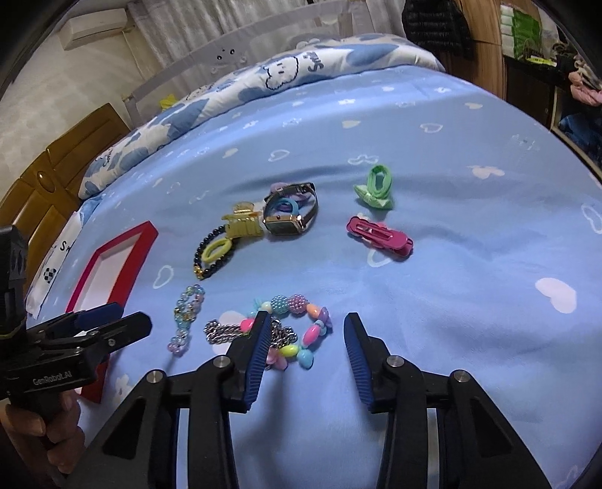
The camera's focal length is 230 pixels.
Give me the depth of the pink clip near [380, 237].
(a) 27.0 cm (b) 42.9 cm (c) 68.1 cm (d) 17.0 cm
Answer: d
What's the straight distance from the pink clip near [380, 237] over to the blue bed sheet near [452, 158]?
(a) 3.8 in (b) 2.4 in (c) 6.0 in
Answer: c
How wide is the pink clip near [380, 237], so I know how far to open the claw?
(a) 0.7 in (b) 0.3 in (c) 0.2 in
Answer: a
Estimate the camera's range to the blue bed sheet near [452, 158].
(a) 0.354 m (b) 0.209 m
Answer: b
